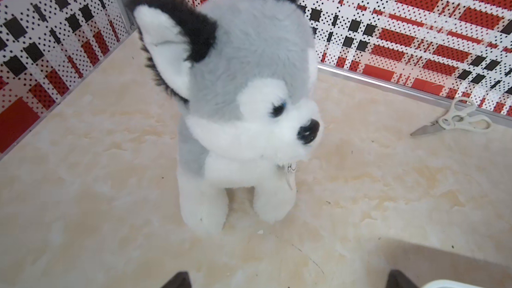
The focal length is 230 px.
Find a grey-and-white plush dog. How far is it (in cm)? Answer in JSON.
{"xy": [232, 52], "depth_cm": 12.8}
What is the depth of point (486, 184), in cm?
38.4
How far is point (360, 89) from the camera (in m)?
0.458
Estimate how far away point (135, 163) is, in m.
0.306
